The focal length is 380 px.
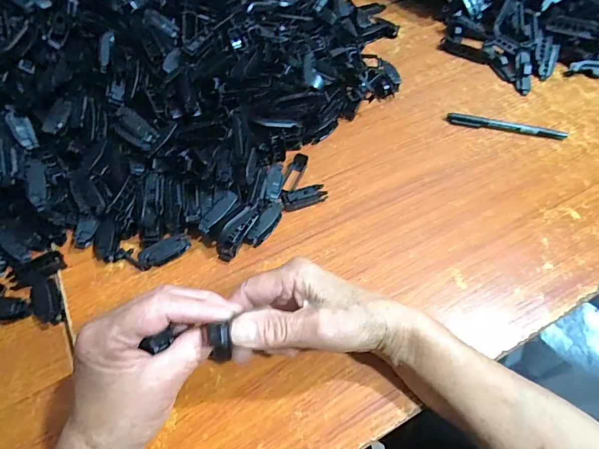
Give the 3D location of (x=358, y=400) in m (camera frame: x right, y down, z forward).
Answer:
(0.048, 0.141, 0.306)

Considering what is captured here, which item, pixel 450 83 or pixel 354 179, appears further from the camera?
pixel 450 83

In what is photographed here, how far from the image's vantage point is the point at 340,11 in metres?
0.550

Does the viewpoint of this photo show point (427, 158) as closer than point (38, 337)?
No

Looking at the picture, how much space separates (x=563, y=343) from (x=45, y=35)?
2.229ft

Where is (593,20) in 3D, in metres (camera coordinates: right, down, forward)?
(0.392, -0.273, 0.511)

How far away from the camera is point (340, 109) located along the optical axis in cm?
46.9

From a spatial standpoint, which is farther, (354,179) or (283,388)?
(354,179)

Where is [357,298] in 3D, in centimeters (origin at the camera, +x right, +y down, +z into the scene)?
(4.1, 5.3, 27.4)

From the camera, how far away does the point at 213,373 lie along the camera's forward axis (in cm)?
31.5

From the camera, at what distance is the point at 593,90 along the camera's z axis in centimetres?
50.8

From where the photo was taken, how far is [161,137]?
1.305 feet

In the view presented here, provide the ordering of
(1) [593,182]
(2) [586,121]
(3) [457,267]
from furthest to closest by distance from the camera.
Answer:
(2) [586,121] > (1) [593,182] > (3) [457,267]

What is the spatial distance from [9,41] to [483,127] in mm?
526

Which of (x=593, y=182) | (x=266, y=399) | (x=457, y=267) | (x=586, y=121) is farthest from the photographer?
(x=586, y=121)

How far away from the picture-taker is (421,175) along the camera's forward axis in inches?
16.97

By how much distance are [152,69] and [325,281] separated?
12.45 inches

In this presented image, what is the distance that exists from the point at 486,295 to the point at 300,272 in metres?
0.190

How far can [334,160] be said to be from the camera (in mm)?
443

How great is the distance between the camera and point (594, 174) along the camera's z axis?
1.416ft

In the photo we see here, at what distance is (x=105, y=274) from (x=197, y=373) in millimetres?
135

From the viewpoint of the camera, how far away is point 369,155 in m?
0.449

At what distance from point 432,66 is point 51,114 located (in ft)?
1.566
